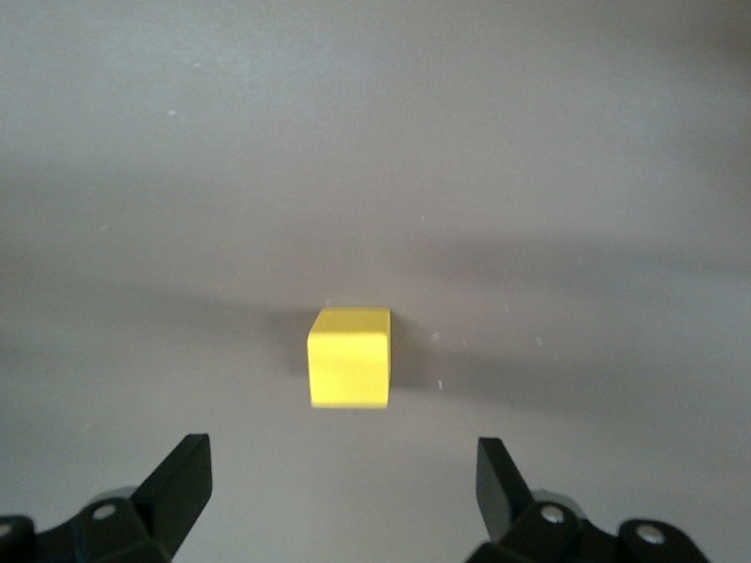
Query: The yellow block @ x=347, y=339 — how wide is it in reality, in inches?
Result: 1.9 inches
